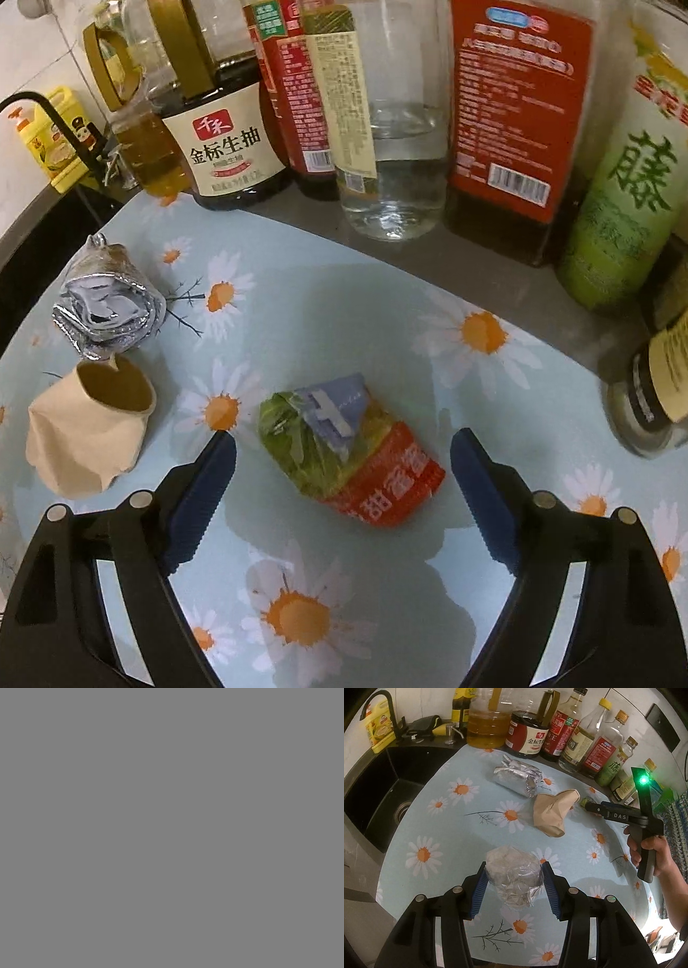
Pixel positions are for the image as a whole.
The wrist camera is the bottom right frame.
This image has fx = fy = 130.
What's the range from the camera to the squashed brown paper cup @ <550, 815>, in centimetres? Around 18.3cm.
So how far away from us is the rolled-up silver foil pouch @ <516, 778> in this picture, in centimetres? Somewhere near 20.9cm.
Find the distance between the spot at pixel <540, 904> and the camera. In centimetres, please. Maybe 17.1cm.
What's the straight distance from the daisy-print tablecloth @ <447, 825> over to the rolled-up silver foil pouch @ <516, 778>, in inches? About 5.3in, straight-line.
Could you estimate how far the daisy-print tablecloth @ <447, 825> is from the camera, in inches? 7.5in or so.
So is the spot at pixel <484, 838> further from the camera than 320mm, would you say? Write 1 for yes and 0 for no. 0
